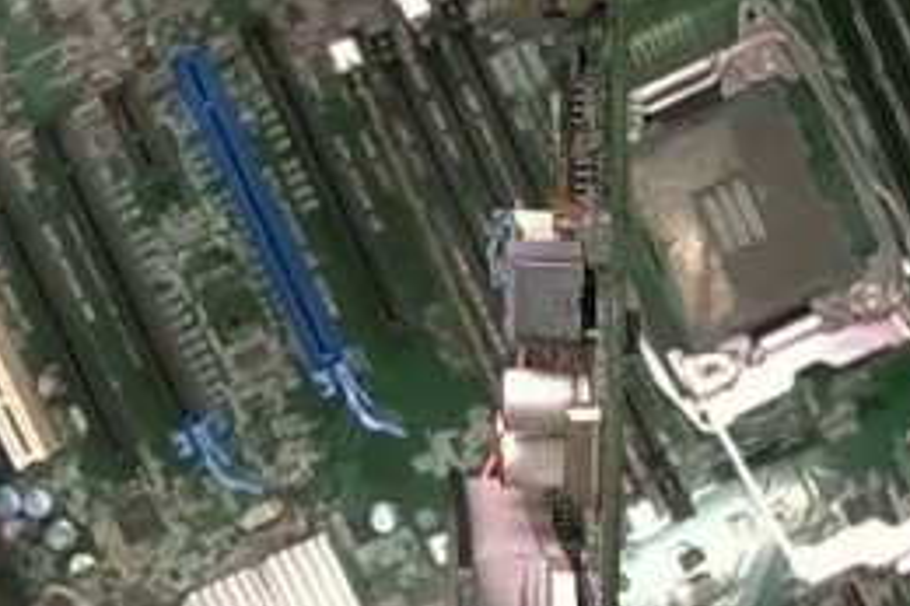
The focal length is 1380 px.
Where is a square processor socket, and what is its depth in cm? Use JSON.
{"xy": [750, 239], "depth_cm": 37.5}
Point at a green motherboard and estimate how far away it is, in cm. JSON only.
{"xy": [229, 134], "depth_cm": 36.3}
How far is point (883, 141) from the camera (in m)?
0.373
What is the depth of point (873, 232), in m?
0.375
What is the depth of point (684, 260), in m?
0.374
